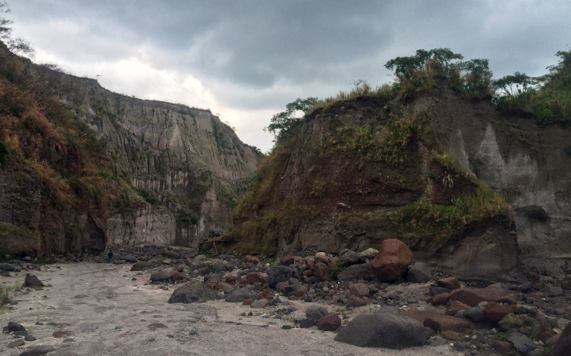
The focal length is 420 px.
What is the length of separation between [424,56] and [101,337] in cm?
1752

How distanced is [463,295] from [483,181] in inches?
311

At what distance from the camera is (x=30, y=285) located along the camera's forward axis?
36.9ft

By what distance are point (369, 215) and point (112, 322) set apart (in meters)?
9.71

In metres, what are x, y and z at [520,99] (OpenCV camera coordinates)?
(9.10, -3.06, 16.20)

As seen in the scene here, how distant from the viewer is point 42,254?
1911 cm

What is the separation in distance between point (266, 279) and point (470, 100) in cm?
1040

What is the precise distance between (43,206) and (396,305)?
18.6 m

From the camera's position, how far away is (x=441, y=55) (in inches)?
717

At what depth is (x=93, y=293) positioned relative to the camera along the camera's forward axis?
457 inches

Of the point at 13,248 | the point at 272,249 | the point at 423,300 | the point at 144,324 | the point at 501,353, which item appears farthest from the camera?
the point at 272,249

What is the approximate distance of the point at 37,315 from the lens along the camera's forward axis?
783cm

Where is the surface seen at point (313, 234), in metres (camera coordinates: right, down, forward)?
(1.11, 2.23, 16.44)

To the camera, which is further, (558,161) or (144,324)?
(558,161)

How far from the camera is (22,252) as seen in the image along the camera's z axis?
16.9 m

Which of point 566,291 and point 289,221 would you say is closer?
point 566,291

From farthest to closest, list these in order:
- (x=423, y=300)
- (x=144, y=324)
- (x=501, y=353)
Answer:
(x=423, y=300), (x=144, y=324), (x=501, y=353)

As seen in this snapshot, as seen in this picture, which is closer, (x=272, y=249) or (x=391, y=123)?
(x=391, y=123)

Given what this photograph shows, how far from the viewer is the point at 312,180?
17891mm

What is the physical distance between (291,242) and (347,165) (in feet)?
13.1

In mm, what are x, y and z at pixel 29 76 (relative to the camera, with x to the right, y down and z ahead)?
(-19995, -7963, 32594)

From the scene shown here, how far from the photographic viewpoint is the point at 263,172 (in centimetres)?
2483

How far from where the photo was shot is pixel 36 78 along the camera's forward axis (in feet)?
121
